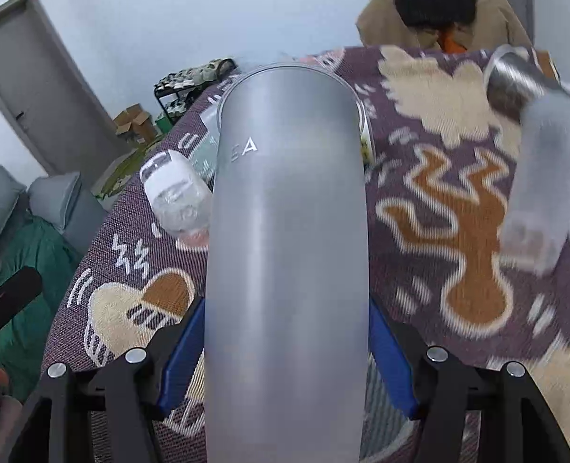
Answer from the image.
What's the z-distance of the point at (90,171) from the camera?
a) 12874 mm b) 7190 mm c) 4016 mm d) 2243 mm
d
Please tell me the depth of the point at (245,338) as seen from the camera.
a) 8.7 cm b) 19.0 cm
a
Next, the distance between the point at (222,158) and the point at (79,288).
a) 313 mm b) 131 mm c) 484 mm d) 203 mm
a
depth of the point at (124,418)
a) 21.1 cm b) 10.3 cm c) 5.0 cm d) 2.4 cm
c
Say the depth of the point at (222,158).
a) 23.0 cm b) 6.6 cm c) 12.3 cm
c
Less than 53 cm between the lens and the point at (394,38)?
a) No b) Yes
a
